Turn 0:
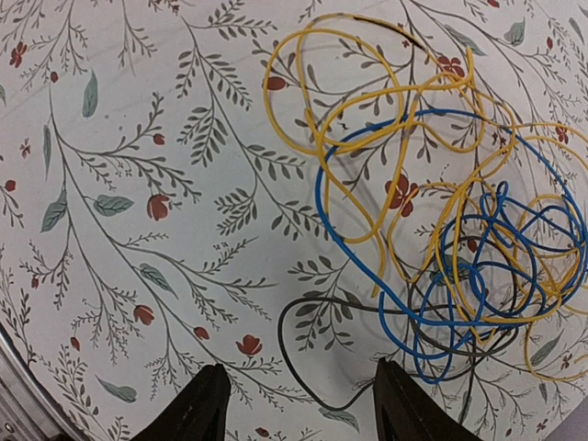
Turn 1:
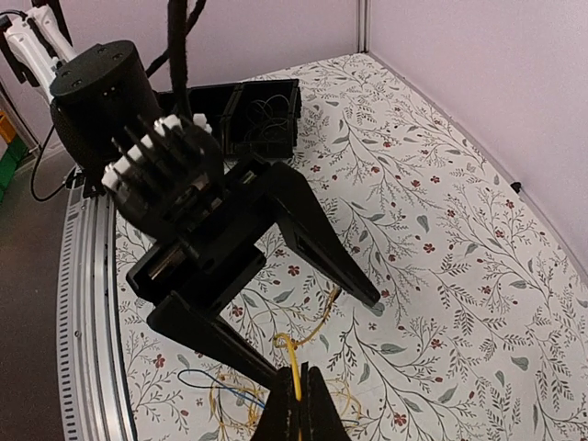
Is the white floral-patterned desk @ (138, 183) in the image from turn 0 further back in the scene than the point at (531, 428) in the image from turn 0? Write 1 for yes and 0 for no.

0

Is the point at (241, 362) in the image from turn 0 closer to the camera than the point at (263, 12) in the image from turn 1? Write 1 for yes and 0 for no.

1

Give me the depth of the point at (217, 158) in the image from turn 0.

5.5 inches

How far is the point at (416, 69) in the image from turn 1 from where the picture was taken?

26.7 inches

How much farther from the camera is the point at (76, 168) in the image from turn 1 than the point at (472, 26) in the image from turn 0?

19.4 inches

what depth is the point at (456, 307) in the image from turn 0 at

5.6 inches

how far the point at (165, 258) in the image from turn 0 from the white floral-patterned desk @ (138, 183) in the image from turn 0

1.5 inches

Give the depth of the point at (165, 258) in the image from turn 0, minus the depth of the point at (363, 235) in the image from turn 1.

-12.4 inches

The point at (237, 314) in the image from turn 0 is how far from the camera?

5.7 inches

